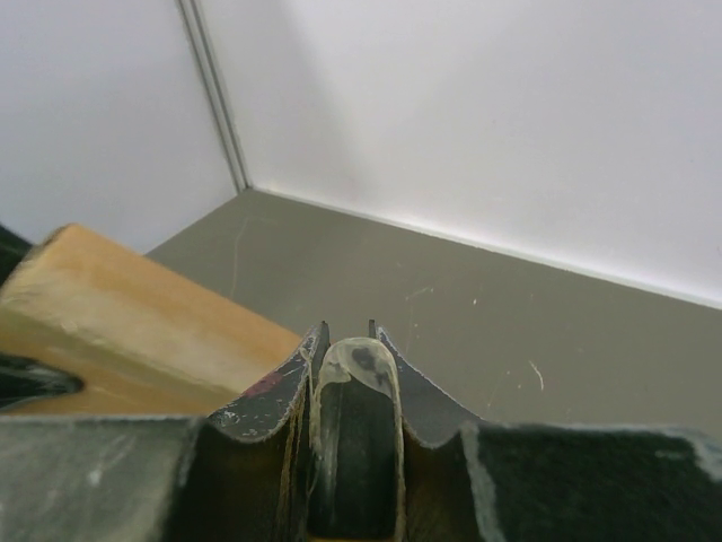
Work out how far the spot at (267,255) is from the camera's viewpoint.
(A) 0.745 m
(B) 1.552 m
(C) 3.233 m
A
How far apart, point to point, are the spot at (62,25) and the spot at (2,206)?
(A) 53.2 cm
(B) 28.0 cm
B
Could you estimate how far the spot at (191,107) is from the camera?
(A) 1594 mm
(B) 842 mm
B
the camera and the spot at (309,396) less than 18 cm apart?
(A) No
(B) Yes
B
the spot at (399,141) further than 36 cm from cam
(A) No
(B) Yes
B
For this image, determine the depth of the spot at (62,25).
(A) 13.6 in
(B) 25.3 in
B
